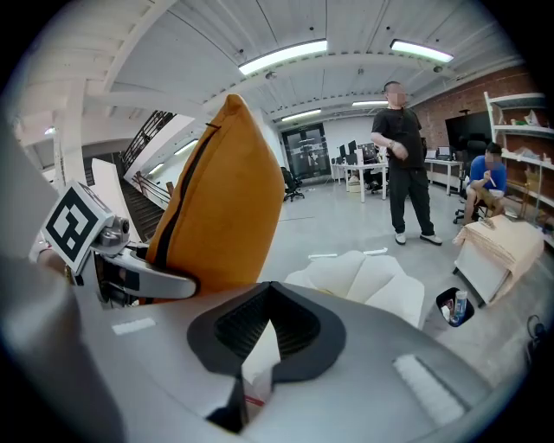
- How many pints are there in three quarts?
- 6 pints
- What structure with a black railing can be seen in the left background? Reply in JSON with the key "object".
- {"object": "staircase"}
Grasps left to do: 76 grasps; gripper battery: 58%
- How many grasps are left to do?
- 76 grasps
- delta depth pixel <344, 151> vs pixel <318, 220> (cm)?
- 115 centimetres behind.
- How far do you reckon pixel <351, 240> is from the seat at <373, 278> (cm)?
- That's roughly 103 centimetres.
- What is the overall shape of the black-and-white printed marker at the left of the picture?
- Square
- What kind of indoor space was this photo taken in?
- An open-plan office or workspace
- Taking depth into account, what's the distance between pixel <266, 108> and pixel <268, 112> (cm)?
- Approximately 29 centimetres.
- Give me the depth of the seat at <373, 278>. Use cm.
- The depth is 46 centimetres.
